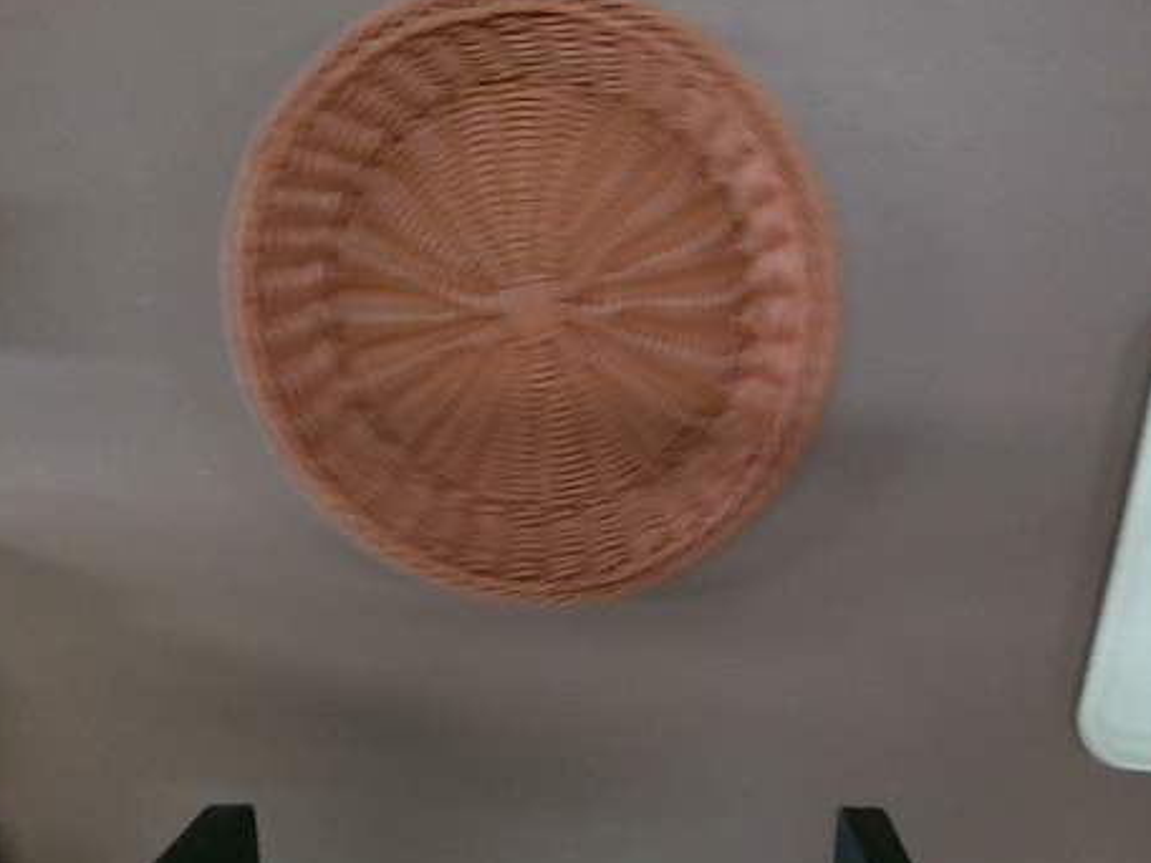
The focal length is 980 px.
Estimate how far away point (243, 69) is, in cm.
49.6
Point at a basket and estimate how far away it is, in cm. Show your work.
Pixel: (533, 299)
Edges: (230, 290), (836, 290)
Size in pixels = 836 - 230 = 606 px
Actual size: about 28.8 cm
Depth = focal length * actual size / size in pixels = 980 * 28.8 / 606 = 46.6 cm
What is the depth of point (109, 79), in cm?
50.3
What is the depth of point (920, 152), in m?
0.480
